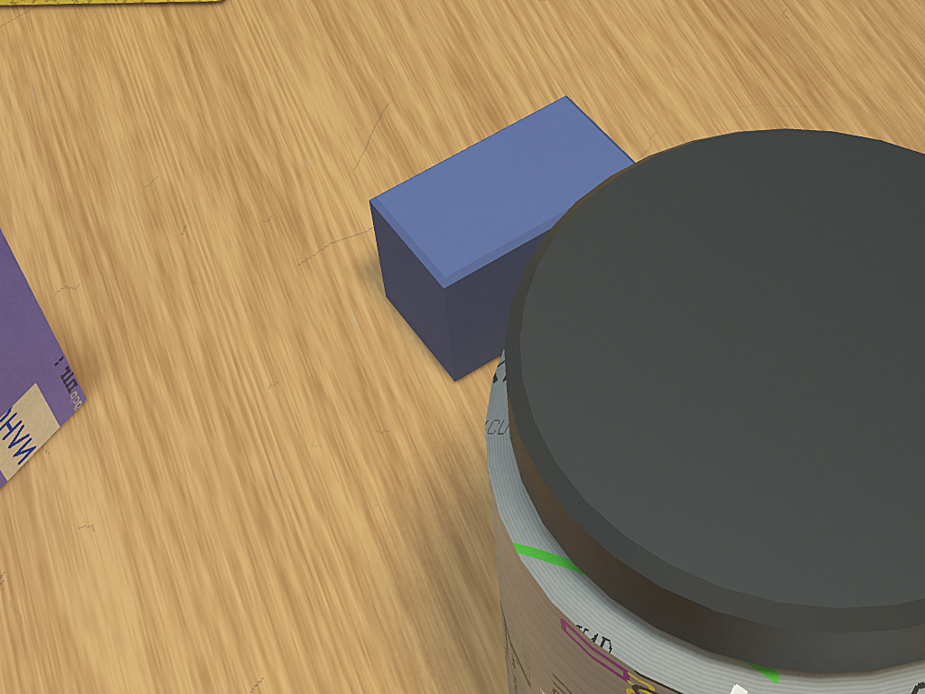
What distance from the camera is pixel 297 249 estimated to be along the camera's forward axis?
33.6 centimetres

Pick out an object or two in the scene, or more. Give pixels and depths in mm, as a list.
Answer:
- block (484, 228): 290 mm

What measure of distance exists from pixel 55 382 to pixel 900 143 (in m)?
0.20

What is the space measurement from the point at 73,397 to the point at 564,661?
158mm

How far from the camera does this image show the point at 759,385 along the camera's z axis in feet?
0.56

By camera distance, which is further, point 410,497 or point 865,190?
point 410,497

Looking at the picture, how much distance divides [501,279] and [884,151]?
0.372ft

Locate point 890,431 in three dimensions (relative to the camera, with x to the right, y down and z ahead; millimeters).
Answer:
(50, 10, 166)

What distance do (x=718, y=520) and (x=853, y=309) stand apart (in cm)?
3.5

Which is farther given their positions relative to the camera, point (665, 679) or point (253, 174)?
point (253, 174)

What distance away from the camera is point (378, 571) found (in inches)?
11.28

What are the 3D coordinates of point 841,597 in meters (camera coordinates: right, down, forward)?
(0.041, 0.027, 0.155)

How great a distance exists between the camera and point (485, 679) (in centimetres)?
27.2

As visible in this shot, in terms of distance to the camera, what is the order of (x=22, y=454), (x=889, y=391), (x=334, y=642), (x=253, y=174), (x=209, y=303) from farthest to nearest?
(x=253, y=174)
(x=209, y=303)
(x=22, y=454)
(x=334, y=642)
(x=889, y=391)

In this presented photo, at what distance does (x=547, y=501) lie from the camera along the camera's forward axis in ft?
0.56

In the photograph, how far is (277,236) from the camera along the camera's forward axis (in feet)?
1.11

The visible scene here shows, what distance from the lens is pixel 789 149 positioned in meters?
0.19

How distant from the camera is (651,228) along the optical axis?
186mm
